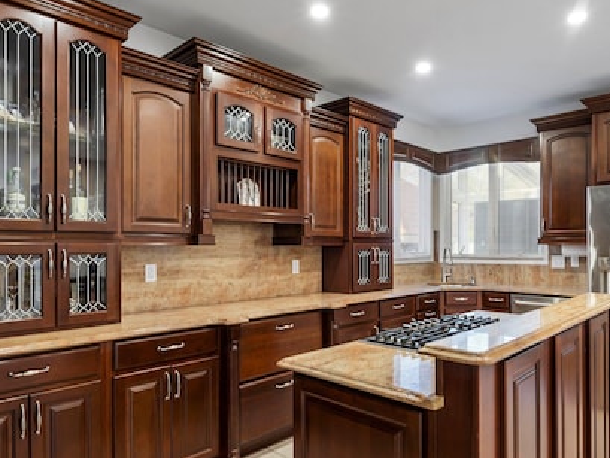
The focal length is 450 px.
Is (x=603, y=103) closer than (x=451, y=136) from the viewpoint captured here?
Yes

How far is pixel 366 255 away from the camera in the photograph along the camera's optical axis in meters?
4.14

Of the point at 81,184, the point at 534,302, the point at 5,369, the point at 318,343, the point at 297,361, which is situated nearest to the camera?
the point at 297,361

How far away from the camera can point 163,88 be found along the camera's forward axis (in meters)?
2.98

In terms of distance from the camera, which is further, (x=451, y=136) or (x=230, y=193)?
(x=451, y=136)

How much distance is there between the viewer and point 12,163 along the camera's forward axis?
2.38 meters

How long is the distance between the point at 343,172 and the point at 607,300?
2.36 m

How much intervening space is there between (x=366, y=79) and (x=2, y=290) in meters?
3.13

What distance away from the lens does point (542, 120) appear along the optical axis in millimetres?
4185

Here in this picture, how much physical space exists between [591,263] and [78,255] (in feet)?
12.5

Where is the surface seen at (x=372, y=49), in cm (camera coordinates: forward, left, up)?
(344, -53, 136)

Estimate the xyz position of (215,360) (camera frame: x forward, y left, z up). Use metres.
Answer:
(2.81, 0.53, -0.81)

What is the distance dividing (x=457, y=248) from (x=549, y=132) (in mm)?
1712

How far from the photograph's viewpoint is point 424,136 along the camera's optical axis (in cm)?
538

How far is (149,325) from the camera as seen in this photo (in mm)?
2596

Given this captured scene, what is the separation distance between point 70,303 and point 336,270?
7.22 feet

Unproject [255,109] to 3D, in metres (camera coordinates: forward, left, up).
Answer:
(3.33, 0.34, 0.86)

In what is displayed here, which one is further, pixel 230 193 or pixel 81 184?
pixel 230 193

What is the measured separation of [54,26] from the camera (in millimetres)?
2505

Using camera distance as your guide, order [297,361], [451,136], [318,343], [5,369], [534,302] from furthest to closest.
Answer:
[451,136], [534,302], [318,343], [5,369], [297,361]

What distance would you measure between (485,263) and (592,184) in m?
1.60

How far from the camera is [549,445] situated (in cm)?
157

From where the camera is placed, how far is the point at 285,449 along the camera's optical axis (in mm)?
3141
